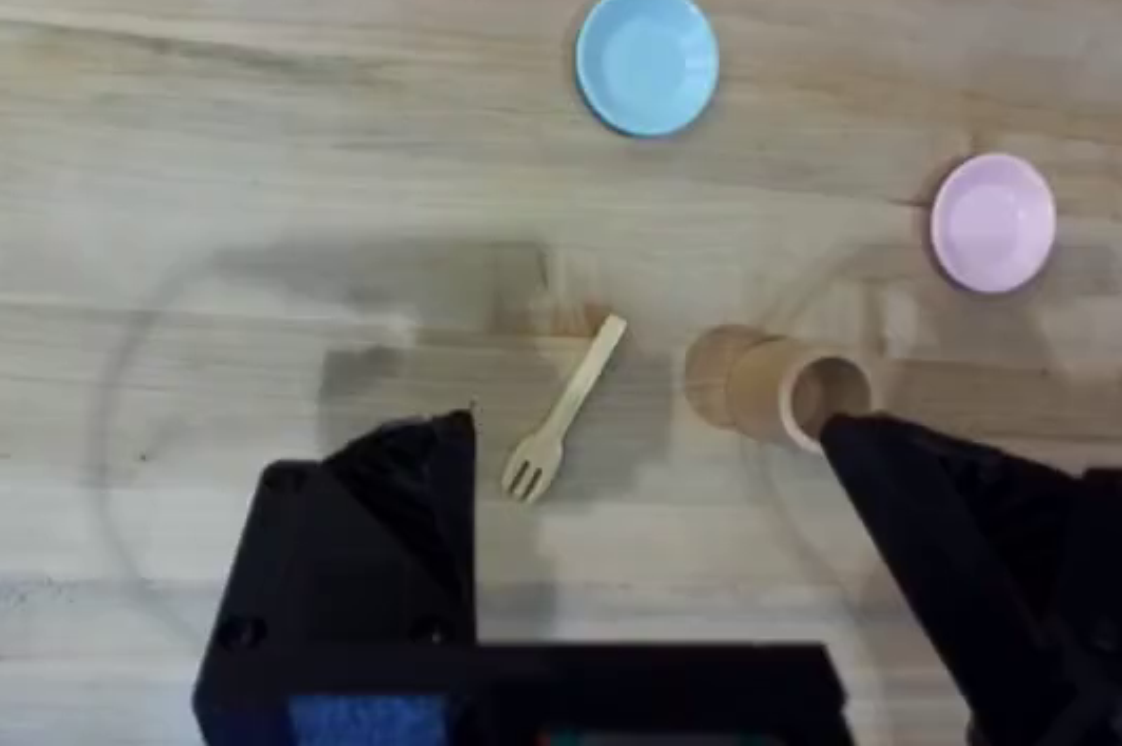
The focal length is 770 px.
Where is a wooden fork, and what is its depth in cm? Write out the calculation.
Location: (566, 411)
Opposite edges: (513, 498), (620, 319)
Size in the image = √((620 − 513)² + (498 − 319)²) = 209 px
True size ≈ 11.6 cm
Distance = focal length × true size ÷ size in the image = 770 × 11.6 ÷ 209 = 42.7 cm
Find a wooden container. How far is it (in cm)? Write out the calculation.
Location: (777, 384)
Opposite edges: (763, 439), (790, 337)
Size in the image = √((790 − 763)² + (439 − 337)²) = 106 px
True size ≈ 5.7 cm
Distance = focal length × true size ÷ size in the image = 770 × 5.7 ÷ 106 = 41.4 cm
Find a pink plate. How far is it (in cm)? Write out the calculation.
Location: (990, 222)
Opposite edges: (992, 154), (992, 291)
Size in the image = 291 − 154 = 137 px
True size ≈ 7.9 cm
Distance = focal length × true size ÷ size in the image = 770 × 7.9 ÷ 137 = 44.4 cm
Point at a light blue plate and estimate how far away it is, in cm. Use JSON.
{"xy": [650, 62], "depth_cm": 42.0}
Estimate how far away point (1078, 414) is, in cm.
47.4
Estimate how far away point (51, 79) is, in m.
0.382
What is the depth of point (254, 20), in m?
0.394
